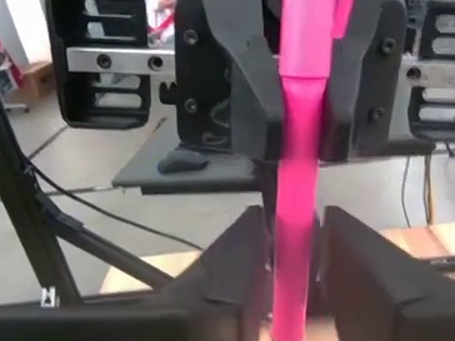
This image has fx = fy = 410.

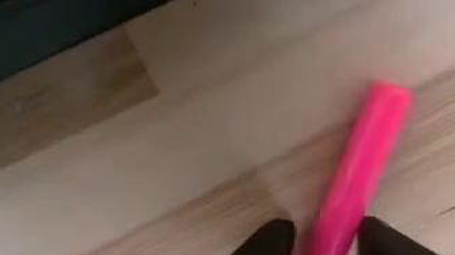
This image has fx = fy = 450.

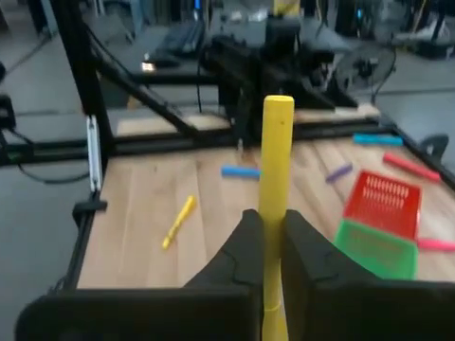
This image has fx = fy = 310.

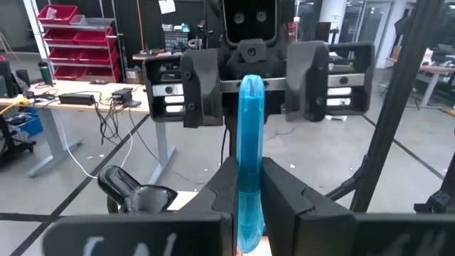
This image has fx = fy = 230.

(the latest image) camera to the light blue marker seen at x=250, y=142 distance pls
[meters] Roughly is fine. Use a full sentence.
The camera depth at the light blue marker seen at x=250, y=142 is 0.1 metres.
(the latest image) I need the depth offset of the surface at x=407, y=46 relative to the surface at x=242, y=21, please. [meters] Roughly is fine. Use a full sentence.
Measured from the camera, the surface at x=407, y=46 sits behind the surface at x=242, y=21 by 0.3 metres.
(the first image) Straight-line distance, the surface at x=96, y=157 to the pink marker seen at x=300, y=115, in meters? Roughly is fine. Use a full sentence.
Measured in 3D, the distance from the surface at x=96, y=157 to the pink marker seen at x=300, y=115 is 3.7 metres.
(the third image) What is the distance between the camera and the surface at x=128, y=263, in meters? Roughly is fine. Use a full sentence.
The image puts the surface at x=128, y=263 at a depth of 0.5 metres.
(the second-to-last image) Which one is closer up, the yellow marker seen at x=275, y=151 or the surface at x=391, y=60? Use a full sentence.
Of the yellow marker seen at x=275, y=151 and the surface at x=391, y=60, the camera is closer to the yellow marker seen at x=275, y=151.
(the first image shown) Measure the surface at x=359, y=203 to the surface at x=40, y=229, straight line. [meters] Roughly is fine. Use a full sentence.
Measured point to point, the surface at x=359, y=203 and the surface at x=40, y=229 are 2.0 metres apart.
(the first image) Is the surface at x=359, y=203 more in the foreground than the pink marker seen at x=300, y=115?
No
